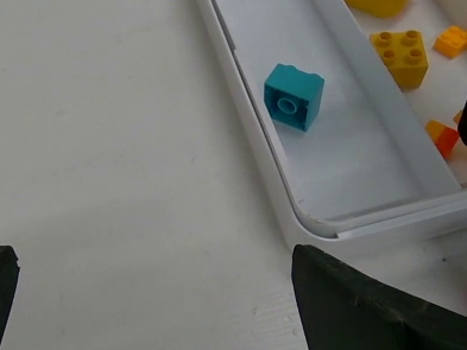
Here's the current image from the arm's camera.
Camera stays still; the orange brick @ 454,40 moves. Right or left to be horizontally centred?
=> left
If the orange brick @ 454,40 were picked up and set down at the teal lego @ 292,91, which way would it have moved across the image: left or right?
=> left
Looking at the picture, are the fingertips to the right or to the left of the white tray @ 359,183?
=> left
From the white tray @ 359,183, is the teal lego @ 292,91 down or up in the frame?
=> up
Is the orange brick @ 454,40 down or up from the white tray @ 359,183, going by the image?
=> up
